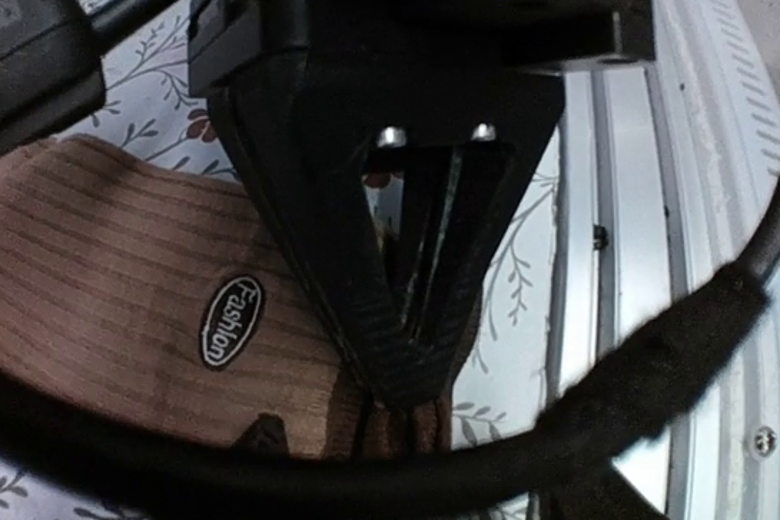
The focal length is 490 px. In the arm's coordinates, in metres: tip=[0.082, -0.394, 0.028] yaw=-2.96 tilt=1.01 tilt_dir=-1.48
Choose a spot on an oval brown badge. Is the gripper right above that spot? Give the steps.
Oval brown badge: at (236, 307)
Going straight down, the gripper lands at: (406, 446)
Error right in the image ≈ -0.043 m
Error up in the image ≈ 0.032 m
Image right, in the arm's axes = (cos(yaw), sin(yaw)) = (cos(-2.96), sin(-2.96)) = (-0.984, -0.181)
Image up, in the arm's axes = (-sin(yaw), cos(yaw)) = (0.181, -0.984)
Move = error right * image right + error up * image up = -0.043 * (-0.984, -0.181) + 0.032 * (0.181, -0.984) = (0.048, -0.024) m
Goal = tip + move = (0.082, -0.394) + (0.048, -0.024) = (0.130, -0.418) m
Distance to move = sqrt(0.048^2 + (-0.024)^2) = 0.054 m
Lined up (within 0.02 m)? 0.054 >= 0.02, so no
